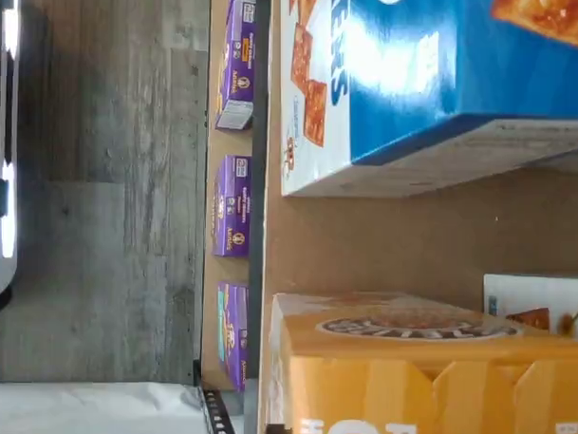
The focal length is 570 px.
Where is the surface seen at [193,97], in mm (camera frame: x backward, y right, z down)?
(-1047, -174, -217)

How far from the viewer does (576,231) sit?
0.368 metres

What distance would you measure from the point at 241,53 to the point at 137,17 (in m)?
0.345

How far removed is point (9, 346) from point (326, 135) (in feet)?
2.957

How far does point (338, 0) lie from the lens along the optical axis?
21.8 cm

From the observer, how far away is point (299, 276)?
1.083 feet

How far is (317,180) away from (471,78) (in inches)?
5.07

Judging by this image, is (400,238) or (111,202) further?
(111,202)

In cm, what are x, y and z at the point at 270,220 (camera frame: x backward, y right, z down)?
(-32.8, -1.0, 0.2)

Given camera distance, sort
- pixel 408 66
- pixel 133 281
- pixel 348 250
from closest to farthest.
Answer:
pixel 408 66 → pixel 348 250 → pixel 133 281

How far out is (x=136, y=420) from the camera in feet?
3.028

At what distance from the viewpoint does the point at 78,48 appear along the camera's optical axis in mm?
1012

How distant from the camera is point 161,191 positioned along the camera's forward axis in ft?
3.362

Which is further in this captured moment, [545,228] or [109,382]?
[109,382]

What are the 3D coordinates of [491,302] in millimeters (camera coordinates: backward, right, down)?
(-344, 122, 51)

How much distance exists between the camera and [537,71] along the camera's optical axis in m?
0.125

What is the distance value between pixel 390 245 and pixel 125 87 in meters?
0.804

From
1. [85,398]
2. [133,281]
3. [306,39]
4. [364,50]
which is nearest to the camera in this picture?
[364,50]

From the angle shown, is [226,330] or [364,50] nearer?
[364,50]

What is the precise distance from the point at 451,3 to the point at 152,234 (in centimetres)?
93.0

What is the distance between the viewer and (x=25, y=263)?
971mm

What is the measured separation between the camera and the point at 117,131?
39.98 inches

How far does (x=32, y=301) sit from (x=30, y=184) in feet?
0.643
